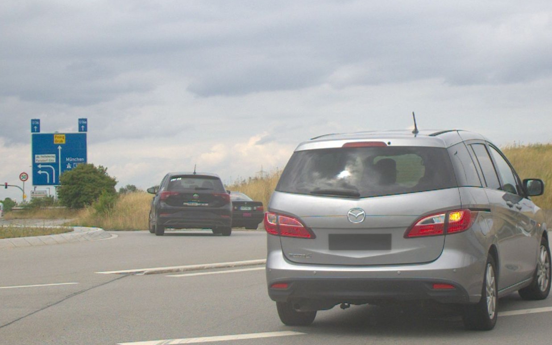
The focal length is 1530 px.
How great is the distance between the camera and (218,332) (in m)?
12.1

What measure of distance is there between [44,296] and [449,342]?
5759 mm

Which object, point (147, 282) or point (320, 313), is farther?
point (147, 282)

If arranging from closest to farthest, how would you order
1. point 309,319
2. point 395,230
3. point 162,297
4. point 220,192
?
point 395,230 → point 309,319 → point 162,297 → point 220,192

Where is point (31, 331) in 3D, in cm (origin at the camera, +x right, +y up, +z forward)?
(-196, -127, 1223)

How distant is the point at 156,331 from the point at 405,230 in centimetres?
227

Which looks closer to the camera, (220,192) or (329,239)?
(329,239)

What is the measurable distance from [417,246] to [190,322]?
2532mm

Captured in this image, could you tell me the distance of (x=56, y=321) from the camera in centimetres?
1310

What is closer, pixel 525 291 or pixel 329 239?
pixel 329 239

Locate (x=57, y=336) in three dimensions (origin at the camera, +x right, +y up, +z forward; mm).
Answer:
(-1708, -1273, 11896)

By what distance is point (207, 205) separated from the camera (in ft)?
109

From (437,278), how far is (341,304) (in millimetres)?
948

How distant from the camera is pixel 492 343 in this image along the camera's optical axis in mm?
11371

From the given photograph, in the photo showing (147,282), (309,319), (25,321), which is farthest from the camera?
(147,282)

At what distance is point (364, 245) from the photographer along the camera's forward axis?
451 inches

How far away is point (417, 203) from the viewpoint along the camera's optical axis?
11249 millimetres

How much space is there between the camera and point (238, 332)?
468 inches

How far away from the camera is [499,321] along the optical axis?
466 inches

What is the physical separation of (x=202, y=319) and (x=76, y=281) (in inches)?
200

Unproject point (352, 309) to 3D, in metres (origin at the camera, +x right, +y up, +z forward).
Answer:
(0.59, -1.05, 11.86)

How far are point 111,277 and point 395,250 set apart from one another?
802 centimetres

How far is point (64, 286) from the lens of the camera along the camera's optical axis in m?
17.2
